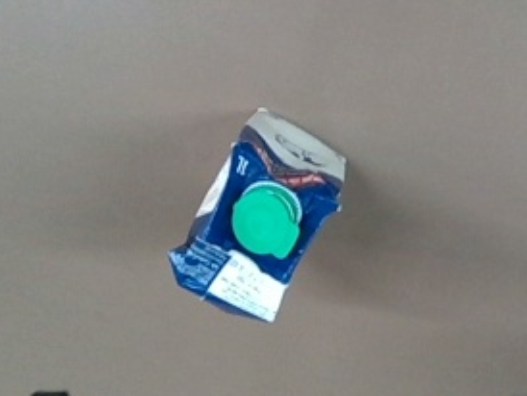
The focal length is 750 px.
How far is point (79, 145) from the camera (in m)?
0.555
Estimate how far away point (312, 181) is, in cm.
39.4
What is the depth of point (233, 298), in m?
0.363
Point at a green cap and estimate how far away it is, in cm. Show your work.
Position in the image: (268, 214)
Edges: (262, 255), (270, 182)
Size in pixels = √((270 - 262)² + (255 - 182)²) = 73 px
True size ≈ 3.5 cm
Depth = focal length × true size / size in pixels = 750 × 3.5 / 73 = 36.0 cm
